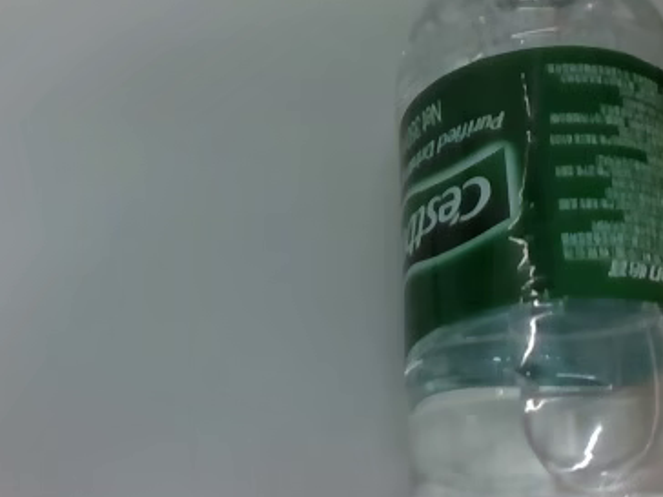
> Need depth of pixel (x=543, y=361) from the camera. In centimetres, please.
19.3 centimetres
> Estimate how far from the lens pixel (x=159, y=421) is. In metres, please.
0.242 metres
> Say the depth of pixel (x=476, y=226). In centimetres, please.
20.6 centimetres
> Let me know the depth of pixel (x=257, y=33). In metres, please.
0.293 metres
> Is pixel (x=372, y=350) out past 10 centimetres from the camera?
yes
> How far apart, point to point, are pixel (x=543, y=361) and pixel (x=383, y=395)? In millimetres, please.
57 millimetres
